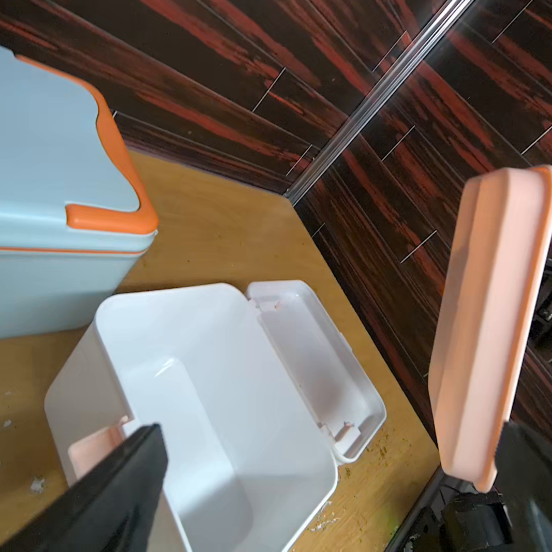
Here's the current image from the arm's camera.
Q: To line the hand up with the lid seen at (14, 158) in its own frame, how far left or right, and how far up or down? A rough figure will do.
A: left by 9 in, up by 1 in
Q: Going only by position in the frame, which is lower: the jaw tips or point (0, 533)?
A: point (0, 533)
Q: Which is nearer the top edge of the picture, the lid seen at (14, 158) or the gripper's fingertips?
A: the lid seen at (14, 158)
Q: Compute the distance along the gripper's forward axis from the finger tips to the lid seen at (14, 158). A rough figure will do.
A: 8 in
